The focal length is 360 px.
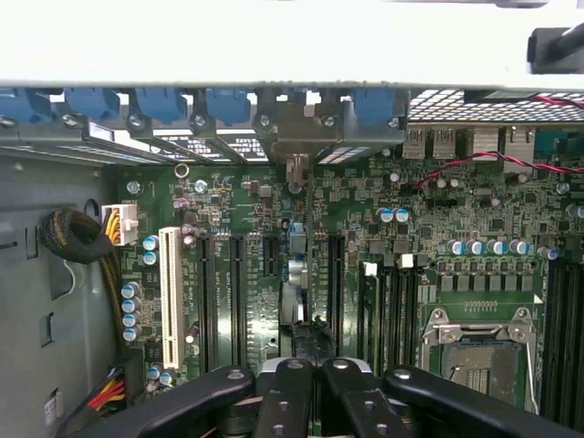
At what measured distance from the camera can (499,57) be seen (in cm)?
7.3

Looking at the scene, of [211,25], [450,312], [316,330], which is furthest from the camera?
[450,312]

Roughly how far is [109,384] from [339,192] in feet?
0.571

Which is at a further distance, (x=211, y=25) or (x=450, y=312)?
(x=450, y=312)

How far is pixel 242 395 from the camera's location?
0.304 feet

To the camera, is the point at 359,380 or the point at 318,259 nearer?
the point at 359,380

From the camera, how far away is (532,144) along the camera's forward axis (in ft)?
0.642

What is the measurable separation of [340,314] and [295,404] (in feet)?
0.486

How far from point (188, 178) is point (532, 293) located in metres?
0.233

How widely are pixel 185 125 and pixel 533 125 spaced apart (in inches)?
7.16

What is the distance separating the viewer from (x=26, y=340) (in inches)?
6.11

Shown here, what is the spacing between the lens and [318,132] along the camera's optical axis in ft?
0.374

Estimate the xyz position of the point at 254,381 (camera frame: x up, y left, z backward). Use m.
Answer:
(-0.043, 0.010, -0.097)

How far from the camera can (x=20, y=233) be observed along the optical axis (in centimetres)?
15.1

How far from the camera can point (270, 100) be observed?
11.2 cm

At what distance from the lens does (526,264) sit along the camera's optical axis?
0.230 m

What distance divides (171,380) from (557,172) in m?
0.279

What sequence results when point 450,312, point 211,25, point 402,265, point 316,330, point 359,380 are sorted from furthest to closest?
point 450,312
point 402,265
point 316,330
point 359,380
point 211,25

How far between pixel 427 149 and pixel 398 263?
69 millimetres

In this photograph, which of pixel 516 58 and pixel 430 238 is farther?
pixel 430 238

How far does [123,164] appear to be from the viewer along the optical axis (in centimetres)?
21.7

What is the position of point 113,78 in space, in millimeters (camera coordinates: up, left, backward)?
(30, 37, -73)

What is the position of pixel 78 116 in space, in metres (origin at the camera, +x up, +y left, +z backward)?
(0.033, 0.066, -0.111)
